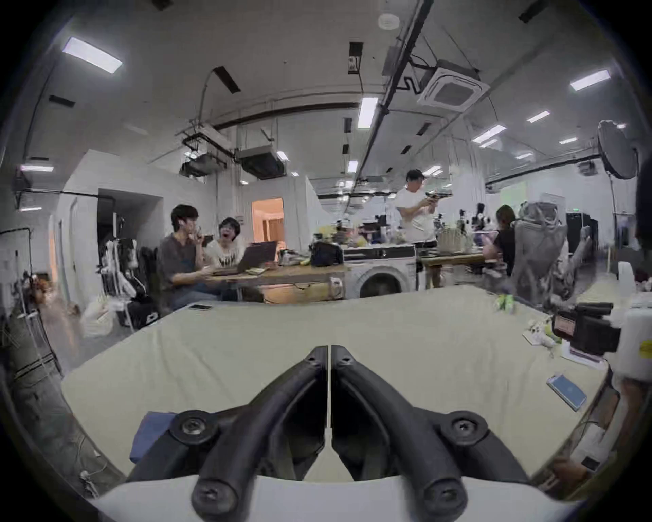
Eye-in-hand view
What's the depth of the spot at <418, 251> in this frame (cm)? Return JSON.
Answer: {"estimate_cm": 160}
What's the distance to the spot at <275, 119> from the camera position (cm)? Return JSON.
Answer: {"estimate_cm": 526}
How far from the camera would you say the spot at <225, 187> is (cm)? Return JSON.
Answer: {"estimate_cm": 542}
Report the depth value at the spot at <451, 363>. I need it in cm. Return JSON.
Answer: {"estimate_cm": 44}
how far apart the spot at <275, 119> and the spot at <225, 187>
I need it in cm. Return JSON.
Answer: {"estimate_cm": 287}
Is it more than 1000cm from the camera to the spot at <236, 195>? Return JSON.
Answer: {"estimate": false}
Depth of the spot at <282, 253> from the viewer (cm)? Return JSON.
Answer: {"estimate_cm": 156}
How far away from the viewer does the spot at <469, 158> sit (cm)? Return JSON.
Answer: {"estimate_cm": 479}
